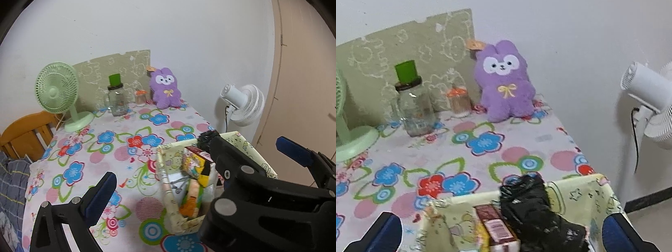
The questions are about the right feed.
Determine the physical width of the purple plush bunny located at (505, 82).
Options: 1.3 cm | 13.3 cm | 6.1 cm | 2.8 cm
13.3 cm
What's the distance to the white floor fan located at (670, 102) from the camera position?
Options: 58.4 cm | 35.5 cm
58.4 cm
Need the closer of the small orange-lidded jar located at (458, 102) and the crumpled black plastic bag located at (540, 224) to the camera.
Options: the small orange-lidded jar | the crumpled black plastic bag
the crumpled black plastic bag
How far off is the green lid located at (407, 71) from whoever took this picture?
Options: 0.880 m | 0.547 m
0.547 m
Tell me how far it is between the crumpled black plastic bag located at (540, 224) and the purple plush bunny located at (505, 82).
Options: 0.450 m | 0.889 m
0.450 m
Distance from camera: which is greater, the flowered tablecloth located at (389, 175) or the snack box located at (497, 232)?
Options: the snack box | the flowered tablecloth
the flowered tablecloth
